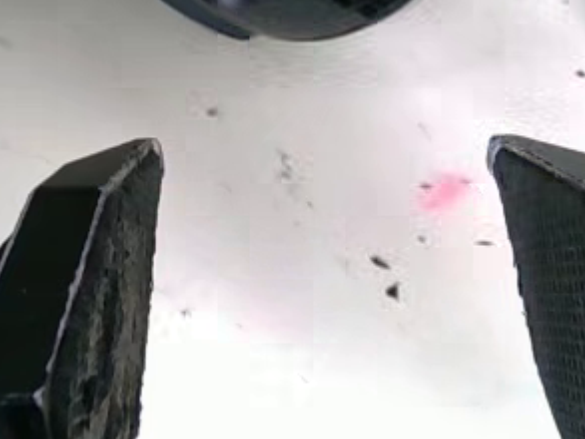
The estimated depth of the surface at (498, 78) from the camera is 13.4 centimeters.
The depth of the surface at (548, 312) is 9.4 centimeters.
Along the camera's viewing axis, the surface at (578, 36) is 12.9 centimeters out.
In camera coordinates, the surface at (118, 160) has a depth of 9.8 centimeters.
The camera sees the surface at (316, 424) at a depth of 17.2 centimeters.
Of the surface at (436, 156) and the surface at (92, 256), the camera is farther from the surface at (436, 156).
